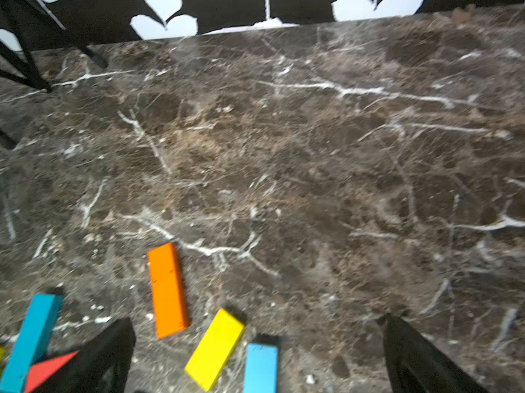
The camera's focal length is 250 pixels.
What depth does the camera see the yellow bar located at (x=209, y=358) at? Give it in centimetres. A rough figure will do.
24 cm
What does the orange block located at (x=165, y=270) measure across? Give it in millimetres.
34 mm
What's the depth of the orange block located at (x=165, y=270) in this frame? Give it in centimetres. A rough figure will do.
28 cm
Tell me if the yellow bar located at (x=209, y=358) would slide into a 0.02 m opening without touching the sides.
no
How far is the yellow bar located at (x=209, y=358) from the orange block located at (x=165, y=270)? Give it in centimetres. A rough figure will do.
10 cm
